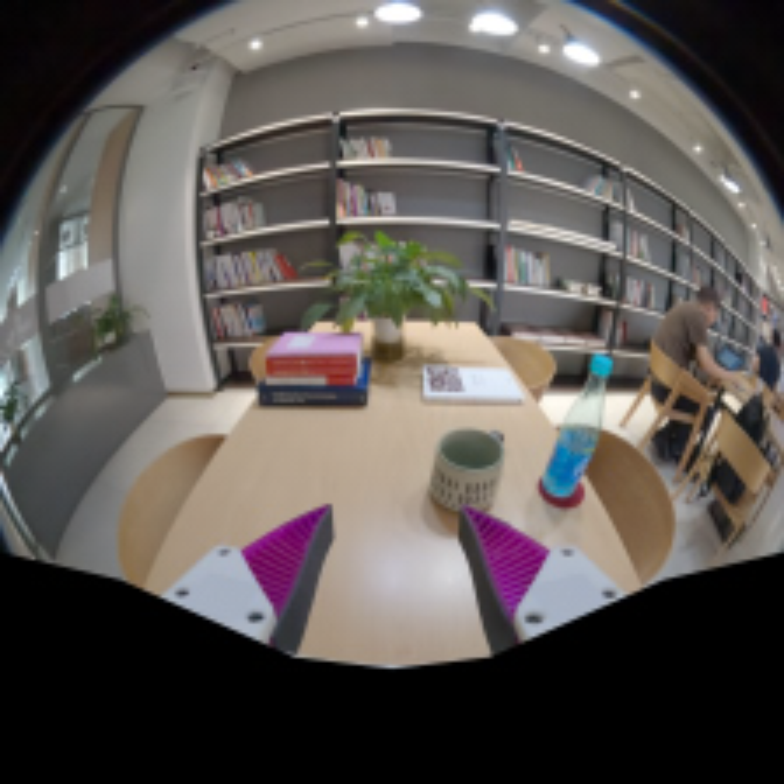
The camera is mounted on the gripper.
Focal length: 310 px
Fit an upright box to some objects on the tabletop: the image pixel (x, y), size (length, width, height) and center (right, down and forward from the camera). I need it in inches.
green ceramic mug: [467, 467]; [3.9, 3.7, 3.6]; [4.3, 4.6, 16.5] in

